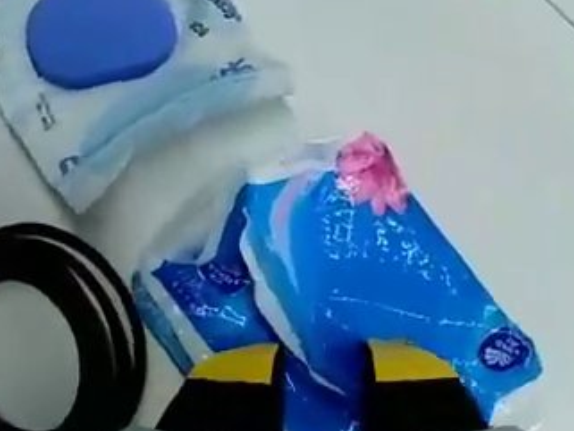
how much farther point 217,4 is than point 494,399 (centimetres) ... 6
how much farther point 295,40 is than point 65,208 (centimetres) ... 3
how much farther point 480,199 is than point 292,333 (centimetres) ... 4
